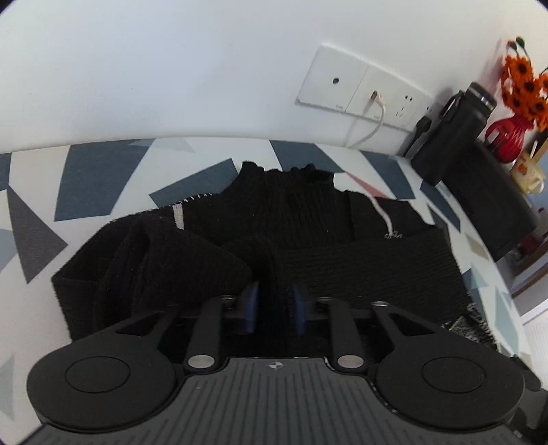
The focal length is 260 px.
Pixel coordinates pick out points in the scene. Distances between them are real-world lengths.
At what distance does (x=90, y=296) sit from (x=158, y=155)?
18.2 centimetres

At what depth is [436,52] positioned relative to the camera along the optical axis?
30.3 cm

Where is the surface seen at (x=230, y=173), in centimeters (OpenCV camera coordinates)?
(-4.9, -5.9, 28.0)

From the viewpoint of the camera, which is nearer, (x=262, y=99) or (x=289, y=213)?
(x=289, y=213)

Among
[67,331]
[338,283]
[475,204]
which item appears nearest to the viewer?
[67,331]

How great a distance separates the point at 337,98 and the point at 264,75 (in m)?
0.121

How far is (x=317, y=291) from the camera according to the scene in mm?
203

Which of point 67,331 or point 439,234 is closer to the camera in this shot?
point 67,331

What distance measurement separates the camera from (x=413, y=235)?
297 mm

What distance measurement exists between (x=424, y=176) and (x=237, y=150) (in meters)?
0.397

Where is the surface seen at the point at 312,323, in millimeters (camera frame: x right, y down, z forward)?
(15, 38, 94)

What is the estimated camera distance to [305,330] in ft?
0.319

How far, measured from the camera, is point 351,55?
0.281 meters

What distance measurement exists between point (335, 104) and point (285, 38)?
13.5 centimetres

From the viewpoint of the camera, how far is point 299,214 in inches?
10.19

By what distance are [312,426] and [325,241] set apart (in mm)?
218

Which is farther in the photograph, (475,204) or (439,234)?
(475,204)

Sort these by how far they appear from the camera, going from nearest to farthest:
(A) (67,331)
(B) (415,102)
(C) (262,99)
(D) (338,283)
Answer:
(A) (67,331) < (D) (338,283) < (C) (262,99) < (B) (415,102)

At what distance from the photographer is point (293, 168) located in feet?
1.010

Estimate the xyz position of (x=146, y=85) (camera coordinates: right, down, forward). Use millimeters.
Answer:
(-142, -156, 226)

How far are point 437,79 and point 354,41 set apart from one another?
0.227 metres

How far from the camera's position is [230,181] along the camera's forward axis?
0.272 m

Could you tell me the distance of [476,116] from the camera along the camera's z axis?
1.107ft
